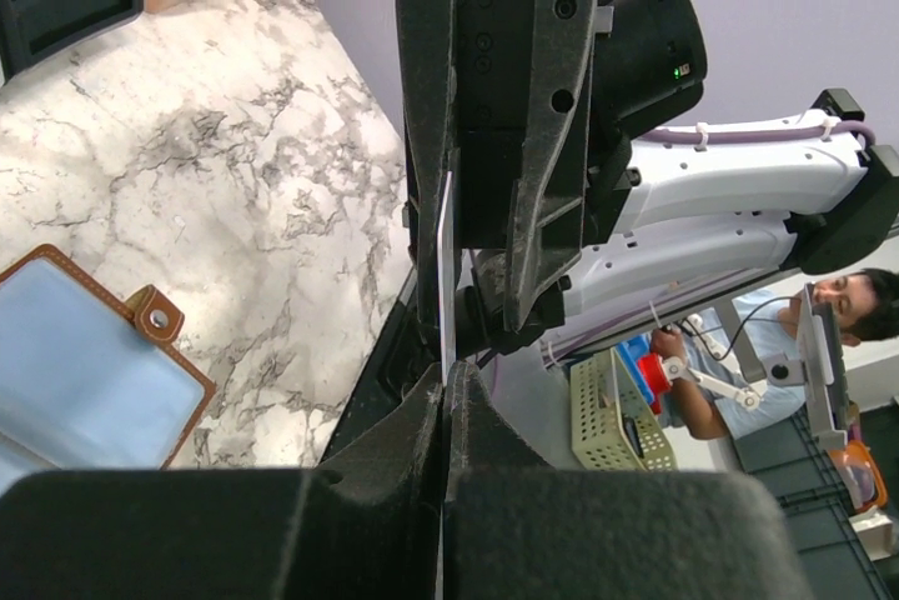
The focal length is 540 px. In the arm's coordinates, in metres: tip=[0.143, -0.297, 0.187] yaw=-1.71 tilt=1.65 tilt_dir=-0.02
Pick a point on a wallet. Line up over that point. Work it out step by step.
Wallet: at (75, 393)
Going straight down, the gripper lands at: (72, 535)
Offset right in the image ≈ -0.031 m
Offset up in the image ≈ 0.045 m
Image right, in the arm's axes = (cos(yaw), sin(yaw)) = (cos(-1.71), sin(-1.71)) = (-0.139, -0.990)
Image up, in the arm's axes = (-sin(yaw), cos(yaw)) = (0.990, -0.139)
Move = offset right × image right + offset up × image up = -0.031 × (-0.139, -0.990) + 0.045 × (0.990, -0.139) = (0.049, 0.024) m
Goal = tip + move = (0.143, -0.297) + (0.049, 0.024) = (0.192, -0.273) m
Distance to move = √(0.049² + 0.024²) = 0.055 m
Already lined up (within 0.02 m)? 0.055 ≥ 0.02, so no
